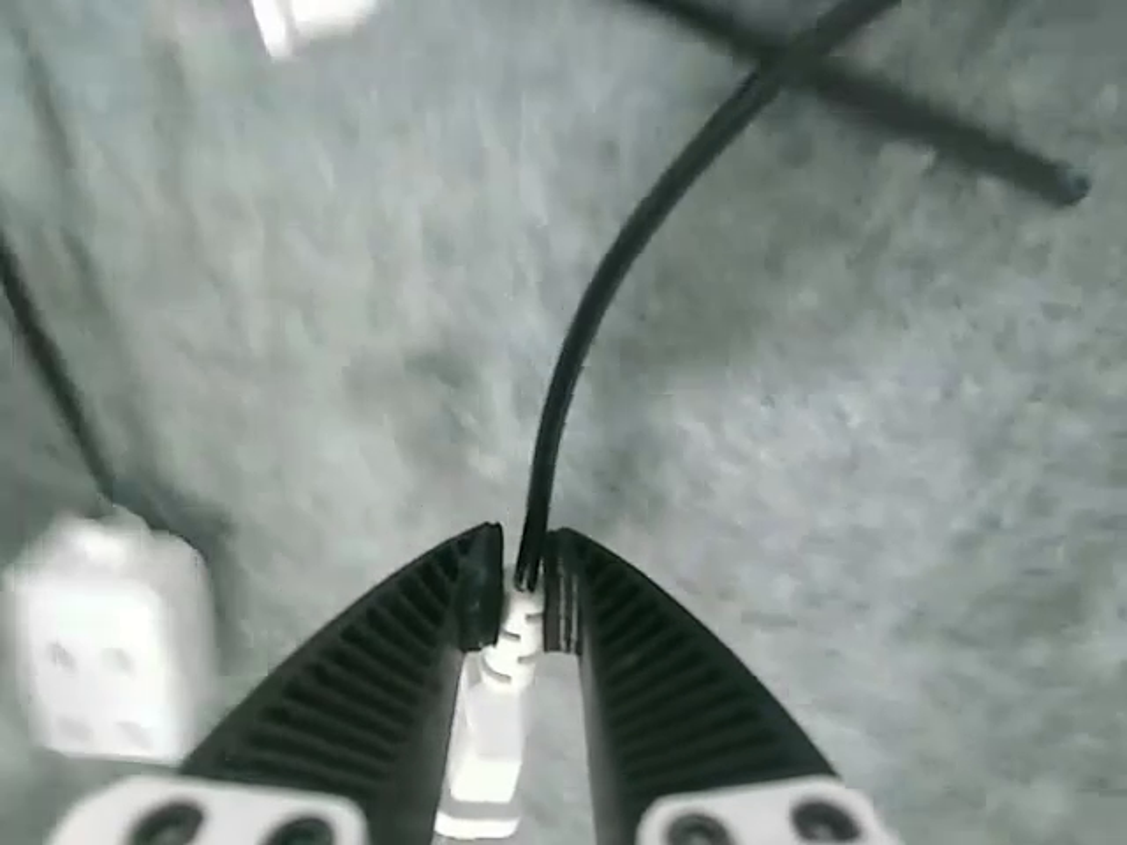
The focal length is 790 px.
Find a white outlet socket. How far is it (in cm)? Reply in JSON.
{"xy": [103, 638], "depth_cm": 14.9}
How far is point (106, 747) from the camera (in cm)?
16.4
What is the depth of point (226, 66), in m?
0.123
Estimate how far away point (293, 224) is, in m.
0.134
